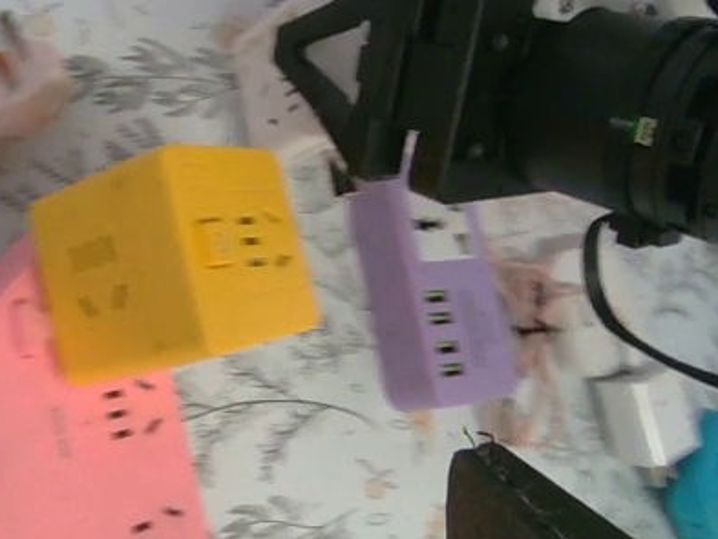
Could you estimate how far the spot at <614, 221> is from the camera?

The spot at <614, 221> sits about 0.254 m away.

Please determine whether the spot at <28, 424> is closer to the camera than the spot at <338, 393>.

Yes.

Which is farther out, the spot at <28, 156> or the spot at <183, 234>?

I think the spot at <28, 156>.

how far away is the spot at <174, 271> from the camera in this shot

0.205 m.

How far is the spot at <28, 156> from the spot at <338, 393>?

My estimate is 0.164 m.

